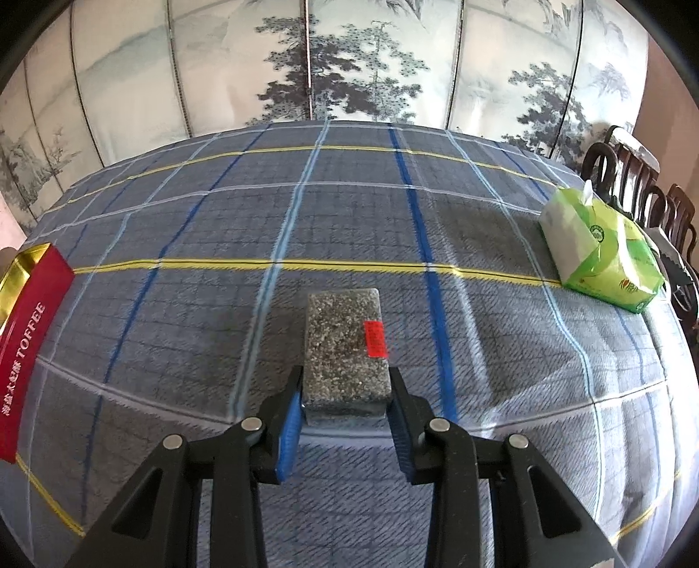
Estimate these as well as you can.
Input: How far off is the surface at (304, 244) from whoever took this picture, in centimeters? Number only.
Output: 19.0
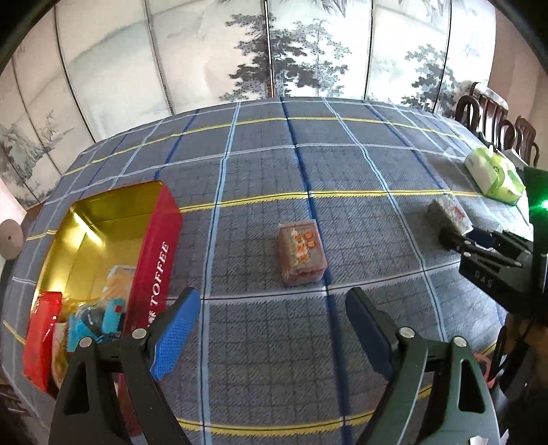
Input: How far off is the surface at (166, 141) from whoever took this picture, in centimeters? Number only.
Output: 35.0
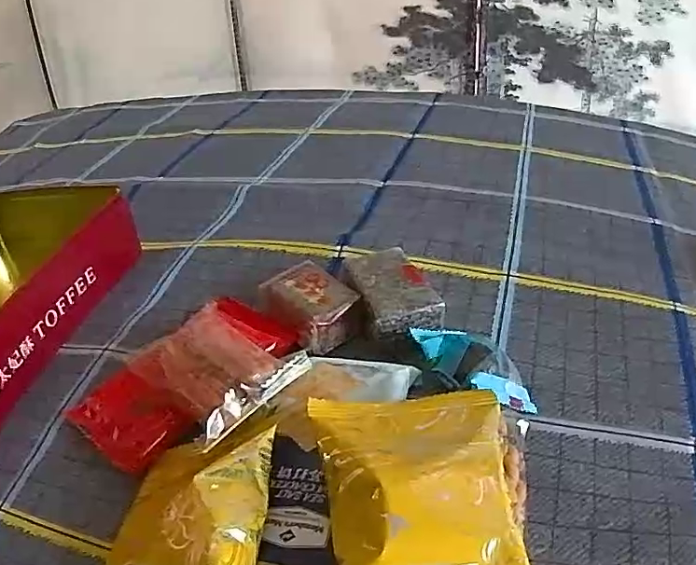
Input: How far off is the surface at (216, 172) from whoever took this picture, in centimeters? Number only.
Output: 49.3
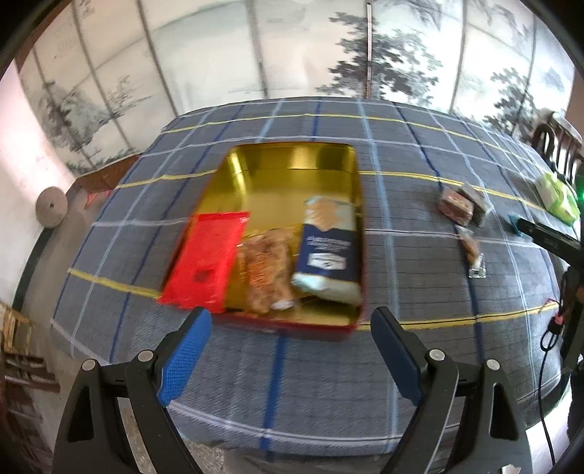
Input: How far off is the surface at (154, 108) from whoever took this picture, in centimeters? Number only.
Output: 90.2
